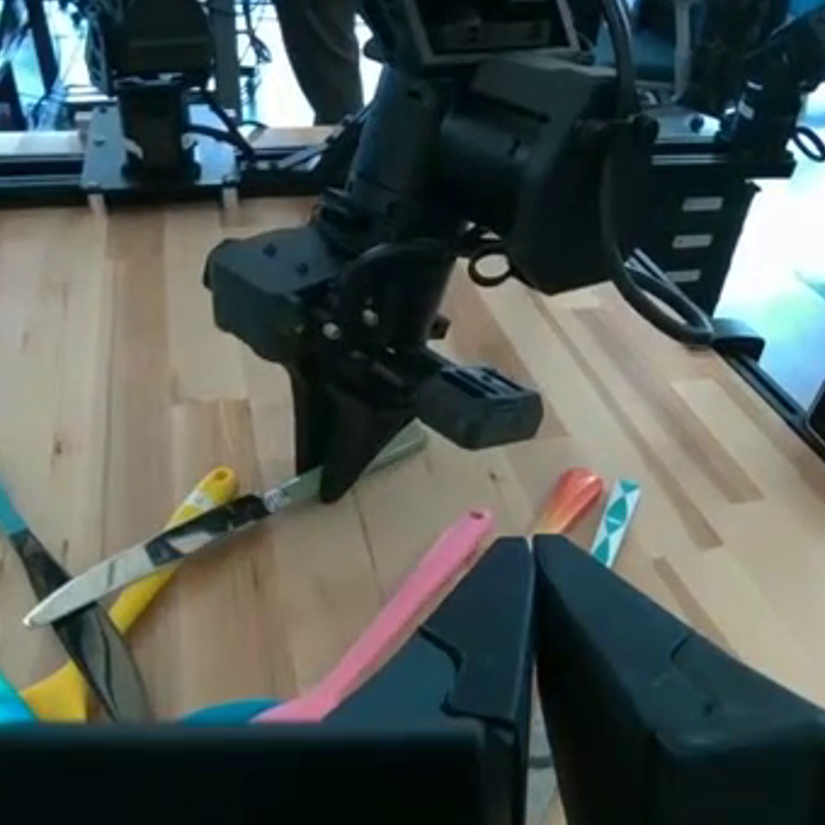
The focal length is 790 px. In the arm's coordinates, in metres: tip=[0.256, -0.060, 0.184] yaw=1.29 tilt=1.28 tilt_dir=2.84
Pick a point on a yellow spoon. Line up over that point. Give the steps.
Yellow spoon: pixel (59, 695)
Going straight down, the gripper lands: below the image
Offset right in the image: about -0.149 m
Offset up in the image: about 0.099 m
Image right, in the arm's axes = (cos(yaw), sin(yaw)) = (cos(1.29), sin(1.29)) = (0.277, 0.961)
Image up, in the arm's axes = (-sin(yaw), cos(yaw)) = (-0.961, 0.277)
Move = offset right * image right + offset up * image up = -0.149 * (0.277, 0.961) + 0.099 * (-0.961, 0.277) = (-0.136, -0.116) m
Target = tip + move = (0.256, -0.060) + (-0.136, -0.116) = (0.120, -0.176) m
Length of the move = sqrt((-0.136)^2 + (-0.116)^2) = 0.179 m
Lined up before the move (within 0.02 m)? 0.179 >= 0.02, so no
